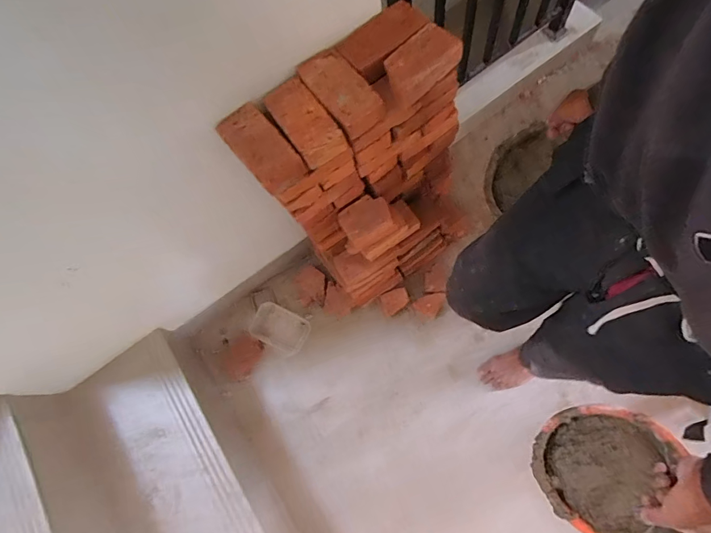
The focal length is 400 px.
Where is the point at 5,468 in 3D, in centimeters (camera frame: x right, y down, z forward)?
(-78.6, 45.3, 90.8)

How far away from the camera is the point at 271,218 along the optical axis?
109.8 centimetres

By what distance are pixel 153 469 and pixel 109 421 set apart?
0.171m

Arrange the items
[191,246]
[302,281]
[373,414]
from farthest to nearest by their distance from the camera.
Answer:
[302,281]
[373,414]
[191,246]

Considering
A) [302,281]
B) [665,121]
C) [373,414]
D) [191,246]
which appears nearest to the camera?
[665,121]

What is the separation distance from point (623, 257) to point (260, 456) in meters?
1.063

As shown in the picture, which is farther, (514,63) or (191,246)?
(514,63)

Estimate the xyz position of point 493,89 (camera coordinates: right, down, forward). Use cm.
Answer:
(44.8, -57.7, 127.5)

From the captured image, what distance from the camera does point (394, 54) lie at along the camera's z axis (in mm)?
678

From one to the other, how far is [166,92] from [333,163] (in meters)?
0.300

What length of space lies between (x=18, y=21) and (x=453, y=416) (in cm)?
115.2

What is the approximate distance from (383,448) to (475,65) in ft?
3.707

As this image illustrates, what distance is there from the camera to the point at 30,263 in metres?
0.837

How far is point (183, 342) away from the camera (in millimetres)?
1208

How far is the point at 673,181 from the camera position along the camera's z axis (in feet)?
0.764

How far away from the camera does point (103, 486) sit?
98.4 centimetres

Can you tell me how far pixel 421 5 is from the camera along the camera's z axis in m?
0.849

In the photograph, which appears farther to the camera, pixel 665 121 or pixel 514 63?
pixel 514 63

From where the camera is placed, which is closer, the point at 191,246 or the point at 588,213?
the point at 588,213

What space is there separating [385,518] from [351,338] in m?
0.470

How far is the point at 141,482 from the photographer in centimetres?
100.3

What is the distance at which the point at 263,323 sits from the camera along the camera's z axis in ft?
3.946

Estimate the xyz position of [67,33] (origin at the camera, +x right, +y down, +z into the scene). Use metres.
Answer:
(-0.366, -0.297, 0.505)
